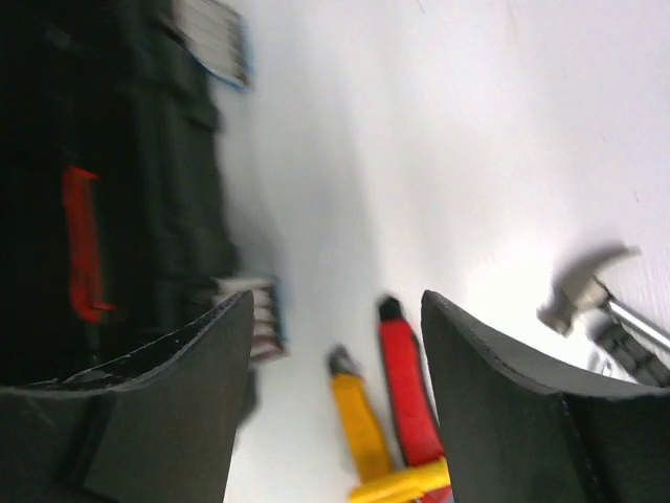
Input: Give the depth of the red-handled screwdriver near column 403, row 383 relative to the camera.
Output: 31.0 cm
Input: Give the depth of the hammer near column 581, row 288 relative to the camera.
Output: 29.7 cm
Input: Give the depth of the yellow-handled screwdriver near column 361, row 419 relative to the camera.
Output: 32.2 cm
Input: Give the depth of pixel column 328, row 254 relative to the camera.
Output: 34.7 cm
